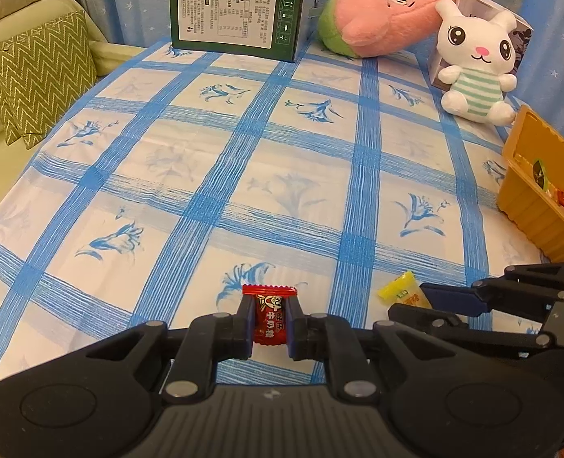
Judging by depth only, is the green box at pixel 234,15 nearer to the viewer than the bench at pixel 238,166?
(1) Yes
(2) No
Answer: 2
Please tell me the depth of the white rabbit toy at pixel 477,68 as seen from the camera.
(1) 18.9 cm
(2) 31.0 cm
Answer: 2
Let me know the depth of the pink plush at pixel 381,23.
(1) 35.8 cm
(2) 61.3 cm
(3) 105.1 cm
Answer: 1
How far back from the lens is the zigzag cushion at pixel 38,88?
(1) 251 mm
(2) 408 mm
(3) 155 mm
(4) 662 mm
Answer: 4
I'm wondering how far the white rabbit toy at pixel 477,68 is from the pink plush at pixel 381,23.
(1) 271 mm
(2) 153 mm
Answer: 2
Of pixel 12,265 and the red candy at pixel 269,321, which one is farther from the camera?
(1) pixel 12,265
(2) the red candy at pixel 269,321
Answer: 1
